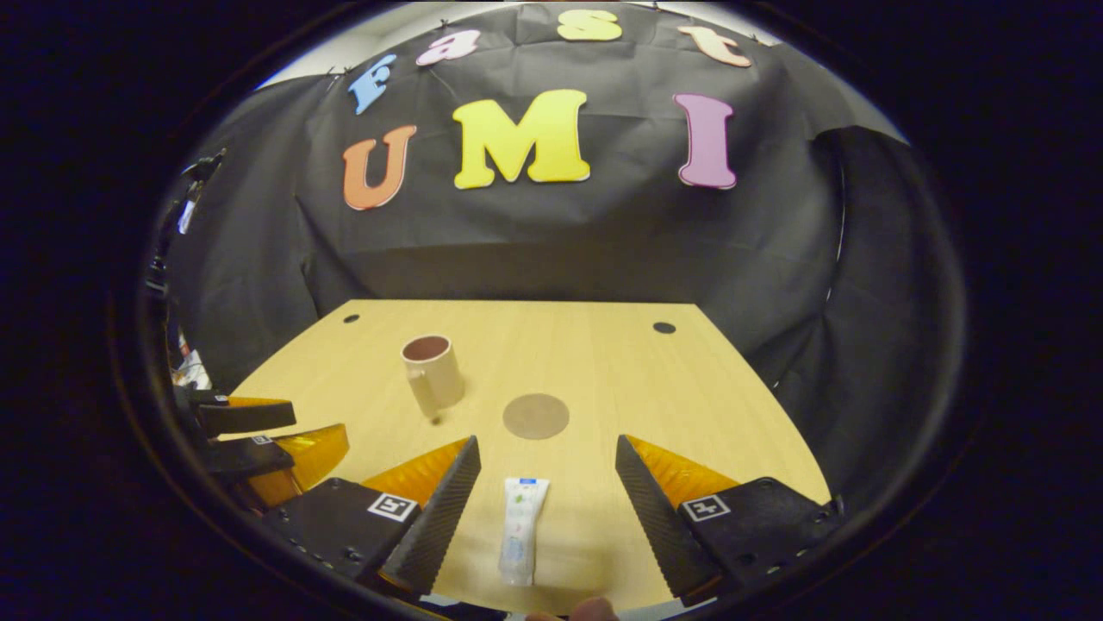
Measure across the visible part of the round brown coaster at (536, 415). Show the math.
Actual span: about 8.8 cm
Opposite edges: (503, 416), (569, 416)
Span in pixels = 569 - 503 = 66 px
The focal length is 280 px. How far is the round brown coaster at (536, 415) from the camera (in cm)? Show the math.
Depth = focal length * actual span / span in pixels = 280 * 8.8 / 66 = 37.3 cm
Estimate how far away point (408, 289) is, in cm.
76.2
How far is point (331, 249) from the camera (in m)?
0.737
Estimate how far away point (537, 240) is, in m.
0.675
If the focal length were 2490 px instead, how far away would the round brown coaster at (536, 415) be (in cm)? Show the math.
Depth = focal length * actual span / span in pixels = 2490 * 8.8 / 66 = 332.0 cm
